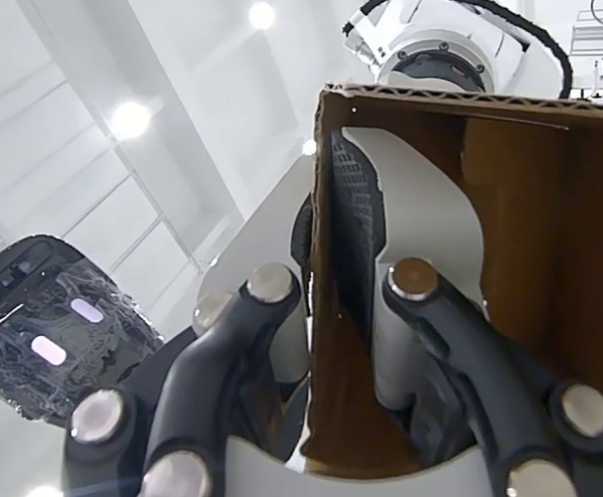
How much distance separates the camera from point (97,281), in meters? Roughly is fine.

about 0.58 m

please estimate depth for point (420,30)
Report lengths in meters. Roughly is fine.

about 0.28 m

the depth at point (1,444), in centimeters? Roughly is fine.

about 505 cm

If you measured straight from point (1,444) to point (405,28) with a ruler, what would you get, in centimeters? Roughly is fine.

about 583 cm

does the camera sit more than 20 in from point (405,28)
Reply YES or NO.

NO

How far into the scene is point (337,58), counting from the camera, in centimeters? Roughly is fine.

about 617 cm

